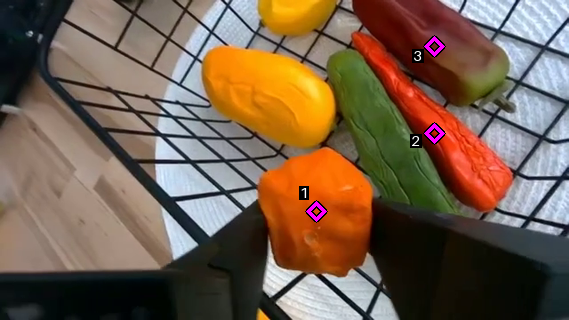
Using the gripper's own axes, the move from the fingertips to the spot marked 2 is 7.4 centimeters right, 1.0 centimeters up and 7.0 centimeters forward.
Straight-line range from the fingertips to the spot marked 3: 13.7 centimeters.
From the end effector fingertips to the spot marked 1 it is 2.0 centimeters.
